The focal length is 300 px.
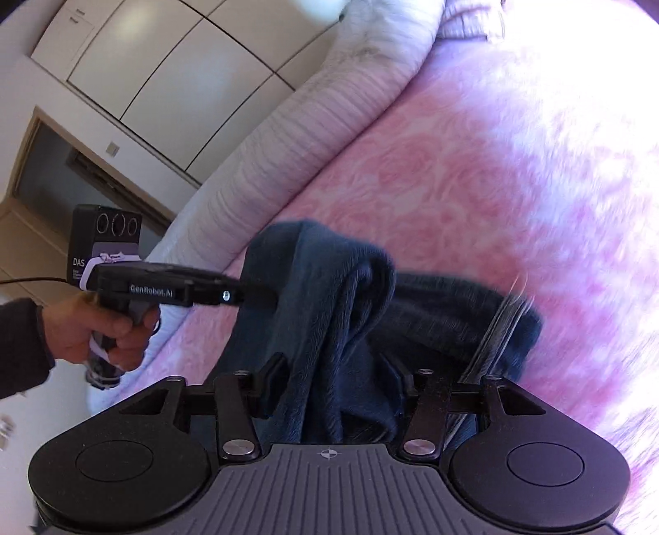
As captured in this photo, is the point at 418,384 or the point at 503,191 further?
the point at 503,191

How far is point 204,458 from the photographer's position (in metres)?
0.052

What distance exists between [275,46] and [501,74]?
173.3 cm

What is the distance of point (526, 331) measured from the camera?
0.423 feet

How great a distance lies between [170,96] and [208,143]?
434mm

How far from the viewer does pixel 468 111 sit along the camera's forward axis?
29.7cm

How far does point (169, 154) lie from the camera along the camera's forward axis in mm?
1727

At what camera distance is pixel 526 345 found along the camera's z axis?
0.424 feet

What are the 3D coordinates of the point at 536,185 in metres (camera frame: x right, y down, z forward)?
(0.170, -0.079, 0.186)

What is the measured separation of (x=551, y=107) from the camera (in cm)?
20.1

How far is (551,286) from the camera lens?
0.146 meters

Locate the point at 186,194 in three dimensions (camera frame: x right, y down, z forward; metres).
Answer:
(-0.918, -0.632, 1.906)

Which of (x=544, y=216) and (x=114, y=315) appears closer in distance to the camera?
(x=544, y=216)

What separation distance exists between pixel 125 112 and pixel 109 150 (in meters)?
0.295

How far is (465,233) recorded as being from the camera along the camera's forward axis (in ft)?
0.724

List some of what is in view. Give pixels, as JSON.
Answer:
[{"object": "jeans", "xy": [329, 296]}]

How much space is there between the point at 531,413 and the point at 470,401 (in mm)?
20

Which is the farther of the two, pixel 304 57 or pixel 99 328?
pixel 304 57
